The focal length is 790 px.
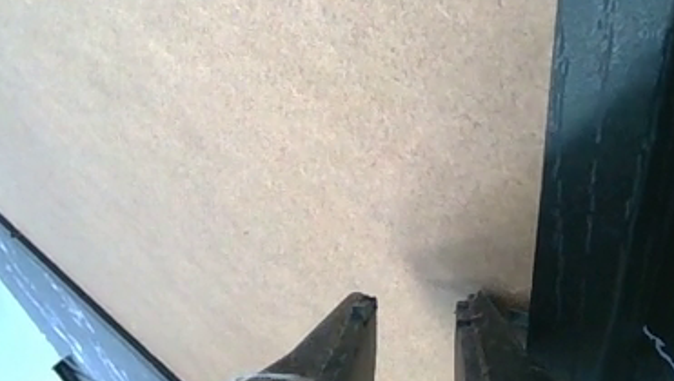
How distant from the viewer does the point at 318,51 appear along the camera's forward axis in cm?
14.6

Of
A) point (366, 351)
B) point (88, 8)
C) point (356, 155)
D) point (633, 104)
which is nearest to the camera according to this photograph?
point (633, 104)

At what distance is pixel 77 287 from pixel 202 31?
334 mm

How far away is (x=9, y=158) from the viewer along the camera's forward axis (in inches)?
15.33

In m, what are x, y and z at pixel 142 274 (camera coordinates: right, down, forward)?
(-0.078, 0.035, 0.338)

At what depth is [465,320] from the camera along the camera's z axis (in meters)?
0.127

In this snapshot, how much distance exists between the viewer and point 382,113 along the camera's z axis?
0.469 ft

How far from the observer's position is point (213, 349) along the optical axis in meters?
0.320

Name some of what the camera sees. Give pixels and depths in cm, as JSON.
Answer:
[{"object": "board", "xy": [226, 9], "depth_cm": 16.1}]

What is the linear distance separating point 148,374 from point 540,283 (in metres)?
0.404

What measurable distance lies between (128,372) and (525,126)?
494 mm

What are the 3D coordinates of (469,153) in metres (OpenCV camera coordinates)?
(0.023, -0.006, 0.132)

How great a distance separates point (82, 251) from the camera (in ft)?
1.320

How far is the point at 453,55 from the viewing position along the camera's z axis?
0.121 meters

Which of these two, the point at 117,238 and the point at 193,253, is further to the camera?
the point at 117,238

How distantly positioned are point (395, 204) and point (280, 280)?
0.075m

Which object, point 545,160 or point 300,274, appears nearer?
point 545,160

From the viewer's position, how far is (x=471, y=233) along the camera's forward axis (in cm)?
14.5
